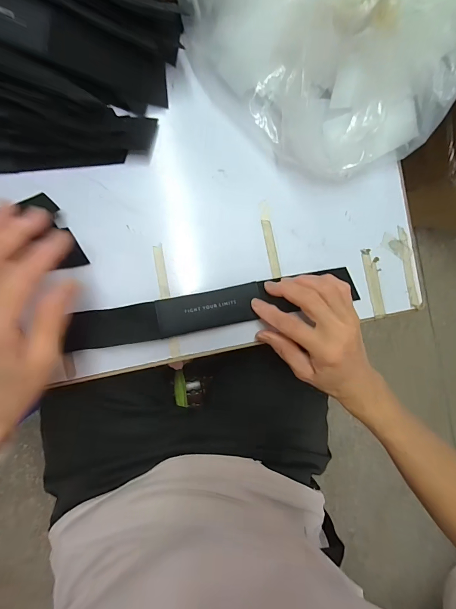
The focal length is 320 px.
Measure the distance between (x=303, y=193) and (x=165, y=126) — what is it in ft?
0.519

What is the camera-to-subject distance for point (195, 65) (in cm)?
32.7

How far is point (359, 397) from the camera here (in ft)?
1.030

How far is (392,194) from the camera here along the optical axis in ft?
1.158

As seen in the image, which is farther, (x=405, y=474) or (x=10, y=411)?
(x=405, y=474)

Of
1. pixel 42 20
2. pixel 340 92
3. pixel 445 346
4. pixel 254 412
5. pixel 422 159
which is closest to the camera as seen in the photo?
pixel 42 20

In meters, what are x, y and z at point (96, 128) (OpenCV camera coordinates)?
(-0.125, -0.167, 0.306)

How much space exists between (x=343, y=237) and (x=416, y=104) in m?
0.144

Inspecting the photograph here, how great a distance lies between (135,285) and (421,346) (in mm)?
1146

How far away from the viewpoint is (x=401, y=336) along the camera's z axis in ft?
3.740

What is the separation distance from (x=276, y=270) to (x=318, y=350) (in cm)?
9.8

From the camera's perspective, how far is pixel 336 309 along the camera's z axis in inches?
11.76

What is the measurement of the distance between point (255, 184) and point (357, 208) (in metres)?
0.115

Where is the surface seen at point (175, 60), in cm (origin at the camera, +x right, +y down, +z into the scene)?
(-5.3, -24.6, 32.6)

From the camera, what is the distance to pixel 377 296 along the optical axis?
353 millimetres

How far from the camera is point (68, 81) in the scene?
0.952 feet

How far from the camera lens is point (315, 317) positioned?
0.970 feet

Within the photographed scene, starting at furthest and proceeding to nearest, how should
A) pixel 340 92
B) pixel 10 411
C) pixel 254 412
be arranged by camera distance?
pixel 254 412
pixel 340 92
pixel 10 411

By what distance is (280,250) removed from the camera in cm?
34.4

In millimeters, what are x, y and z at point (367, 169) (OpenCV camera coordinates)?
(149, -144, 344)

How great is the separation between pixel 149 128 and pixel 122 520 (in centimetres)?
39.0

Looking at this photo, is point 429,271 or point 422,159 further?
point 429,271

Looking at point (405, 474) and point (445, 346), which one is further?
point (445, 346)
